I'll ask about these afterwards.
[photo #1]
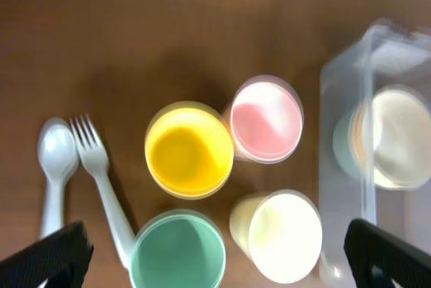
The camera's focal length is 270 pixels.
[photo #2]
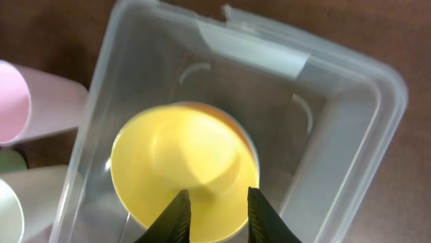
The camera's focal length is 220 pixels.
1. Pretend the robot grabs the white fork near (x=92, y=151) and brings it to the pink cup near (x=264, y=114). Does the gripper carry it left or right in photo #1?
Right.
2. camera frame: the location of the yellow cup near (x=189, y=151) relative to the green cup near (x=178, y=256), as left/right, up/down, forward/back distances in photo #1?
Right by 0.8 cm, then up by 10.8 cm, then forward by 2.7 cm.
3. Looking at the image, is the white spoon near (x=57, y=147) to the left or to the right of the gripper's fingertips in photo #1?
Left.
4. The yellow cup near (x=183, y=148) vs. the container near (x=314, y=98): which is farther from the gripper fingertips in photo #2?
The container.
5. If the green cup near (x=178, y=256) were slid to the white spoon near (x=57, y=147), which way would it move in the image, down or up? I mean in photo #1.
Up.
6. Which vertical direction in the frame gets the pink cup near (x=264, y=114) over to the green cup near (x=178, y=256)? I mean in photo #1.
Down.
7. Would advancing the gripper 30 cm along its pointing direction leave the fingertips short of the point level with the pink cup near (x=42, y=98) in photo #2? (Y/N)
N.
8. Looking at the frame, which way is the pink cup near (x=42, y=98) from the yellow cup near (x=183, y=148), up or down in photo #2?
Up.
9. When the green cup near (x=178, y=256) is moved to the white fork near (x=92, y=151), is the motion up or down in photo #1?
Up.
